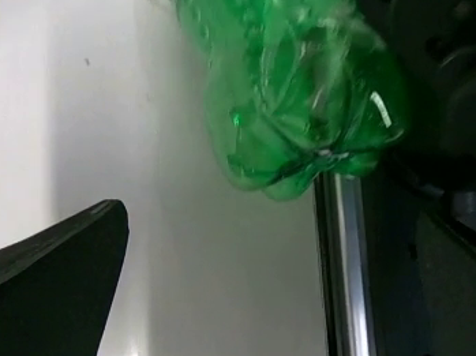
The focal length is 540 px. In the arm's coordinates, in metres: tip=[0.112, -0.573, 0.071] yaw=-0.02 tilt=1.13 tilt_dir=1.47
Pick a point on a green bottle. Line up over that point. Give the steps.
Green bottle: pixel (277, 60)
Where the gripper would land: (251, 238)
Offset right in the picture: about 0.000 m
Offset up in the picture: about 0.042 m
Picture right, in the arm's axes = (cos(yaw), sin(yaw)) = (cos(-0.02), sin(-0.02)) = (1.000, -0.020)
Picture up, in the arm's axes = (-sin(yaw), cos(yaw)) = (0.020, 1.000)
Move = offset right * picture right + offset up * picture up = 0.000 * (1.000, -0.020) + 0.042 * (0.020, 1.000) = (0.001, 0.042) m
Target = tip + move = (0.112, -0.573) + (0.001, 0.042) = (0.113, -0.531) m
Length of the move = sqrt(0.001^2 + 0.042^2) = 0.042 m
Lined up already (within 0.02 m)? 0.042 >= 0.02, so no
